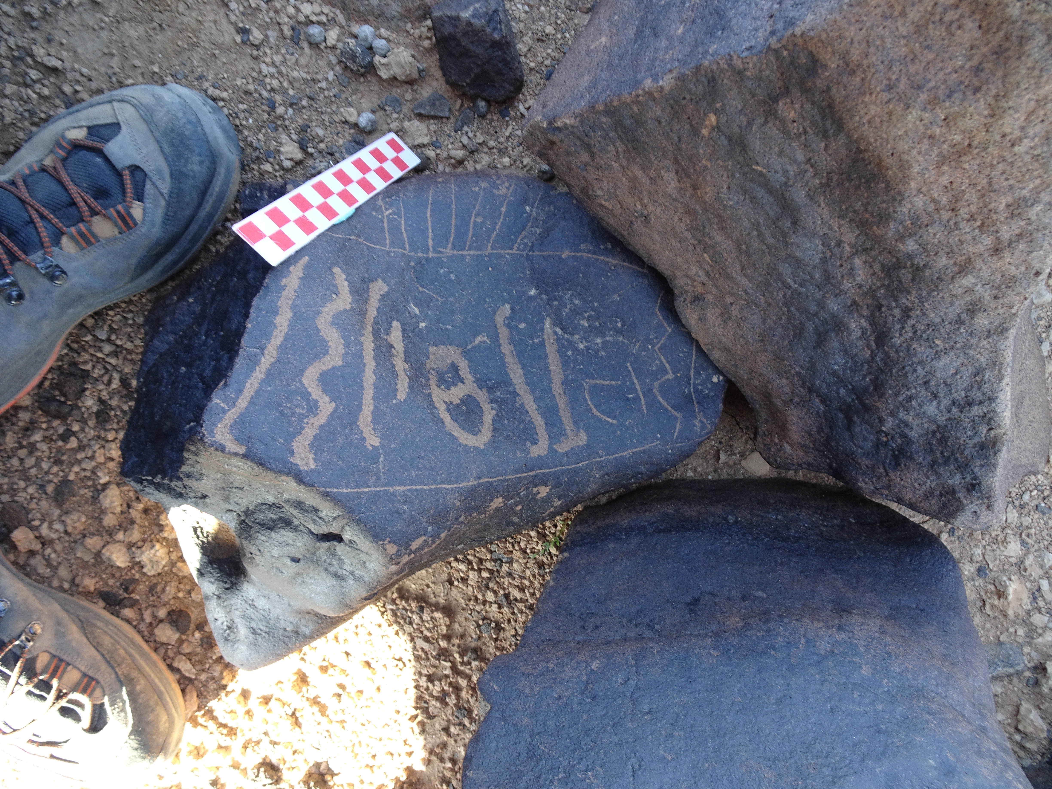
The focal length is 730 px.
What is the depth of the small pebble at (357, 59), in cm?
48.6
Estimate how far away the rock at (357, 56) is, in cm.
48.6
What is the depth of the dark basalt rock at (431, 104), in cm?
50.1
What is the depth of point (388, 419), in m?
0.378
